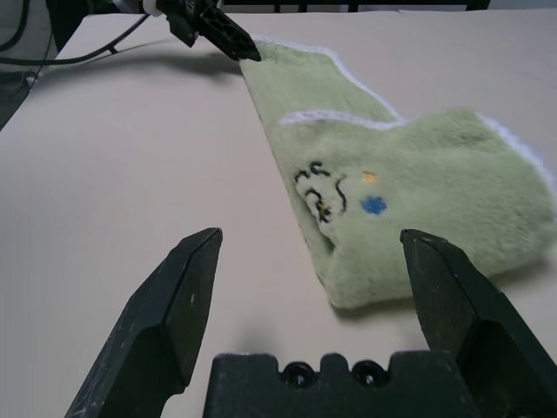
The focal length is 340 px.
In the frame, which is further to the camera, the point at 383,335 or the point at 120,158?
the point at 120,158

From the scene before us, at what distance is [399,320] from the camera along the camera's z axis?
0.546ft

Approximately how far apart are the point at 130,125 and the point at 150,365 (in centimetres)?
25.0

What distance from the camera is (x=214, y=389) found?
0.199 feet

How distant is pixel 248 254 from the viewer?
0.190m

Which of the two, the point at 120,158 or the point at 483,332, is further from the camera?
the point at 120,158

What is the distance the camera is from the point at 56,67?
0.364 metres

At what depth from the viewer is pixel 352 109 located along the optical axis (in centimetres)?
32.2

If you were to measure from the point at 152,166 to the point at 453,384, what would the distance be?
0.227 meters

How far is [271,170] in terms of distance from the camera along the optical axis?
252mm

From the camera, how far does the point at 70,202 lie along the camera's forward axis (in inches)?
8.20

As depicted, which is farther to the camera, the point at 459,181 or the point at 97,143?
the point at 97,143

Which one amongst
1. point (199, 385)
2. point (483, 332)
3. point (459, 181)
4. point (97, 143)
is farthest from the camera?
point (97, 143)

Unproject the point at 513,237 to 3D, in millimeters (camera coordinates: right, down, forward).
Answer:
(121, 11, 173)

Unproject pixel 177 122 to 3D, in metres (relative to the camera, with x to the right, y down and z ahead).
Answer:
(-0.084, -0.079, 0.294)

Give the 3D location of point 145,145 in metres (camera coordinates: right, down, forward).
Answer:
(-0.099, -0.053, 0.262)

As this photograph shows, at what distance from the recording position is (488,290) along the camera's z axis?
0.273 feet

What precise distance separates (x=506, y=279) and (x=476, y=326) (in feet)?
0.462

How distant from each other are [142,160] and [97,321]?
129 mm

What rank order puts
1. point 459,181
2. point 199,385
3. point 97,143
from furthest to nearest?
point 97,143
point 459,181
point 199,385

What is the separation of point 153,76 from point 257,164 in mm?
195

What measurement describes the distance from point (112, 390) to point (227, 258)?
124 mm

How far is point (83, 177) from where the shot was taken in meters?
0.228
